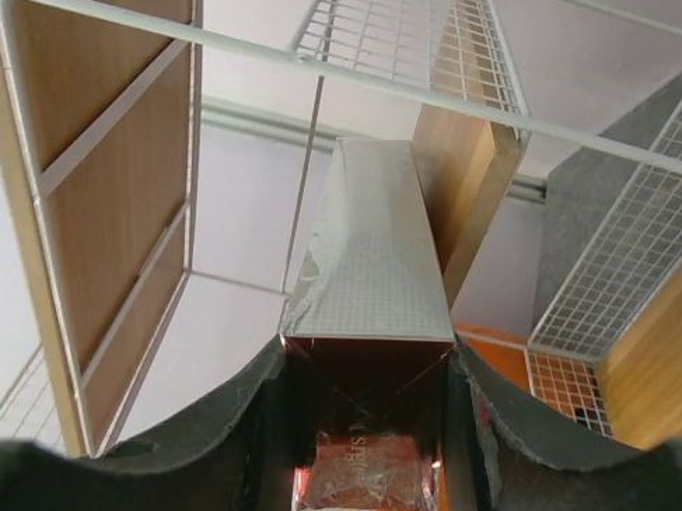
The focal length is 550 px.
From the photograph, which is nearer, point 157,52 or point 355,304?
point 355,304

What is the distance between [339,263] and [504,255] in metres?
0.686

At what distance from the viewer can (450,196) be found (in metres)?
0.210

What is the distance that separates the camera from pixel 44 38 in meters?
0.193

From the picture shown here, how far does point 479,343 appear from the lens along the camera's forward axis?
20.45 inches

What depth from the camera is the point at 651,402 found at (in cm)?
41.3

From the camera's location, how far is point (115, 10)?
162 mm

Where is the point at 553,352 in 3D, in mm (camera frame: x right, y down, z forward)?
(207, 94, 516)

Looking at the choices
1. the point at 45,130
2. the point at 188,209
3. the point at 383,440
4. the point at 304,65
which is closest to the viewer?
the point at 383,440

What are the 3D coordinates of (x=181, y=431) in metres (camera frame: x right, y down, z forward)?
(-0.023, 0.026, 0.082)

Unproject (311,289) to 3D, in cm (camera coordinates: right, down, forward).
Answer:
(-0.7, 0.8, 13.8)

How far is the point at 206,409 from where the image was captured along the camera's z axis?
0.092 m

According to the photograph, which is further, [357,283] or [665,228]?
[665,228]

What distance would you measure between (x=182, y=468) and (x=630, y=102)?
0.609m

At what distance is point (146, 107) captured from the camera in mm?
303

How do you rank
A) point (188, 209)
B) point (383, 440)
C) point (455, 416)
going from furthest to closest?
point (188, 209) → point (383, 440) → point (455, 416)

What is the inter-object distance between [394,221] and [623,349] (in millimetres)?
384

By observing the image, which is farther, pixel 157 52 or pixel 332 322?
pixel 157 52

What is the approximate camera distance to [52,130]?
0.701 feet

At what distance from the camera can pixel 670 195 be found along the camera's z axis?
0.449 metres

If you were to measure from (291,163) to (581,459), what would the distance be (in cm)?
76.8

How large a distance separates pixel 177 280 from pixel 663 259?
1.338ft

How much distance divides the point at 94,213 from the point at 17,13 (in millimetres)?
111
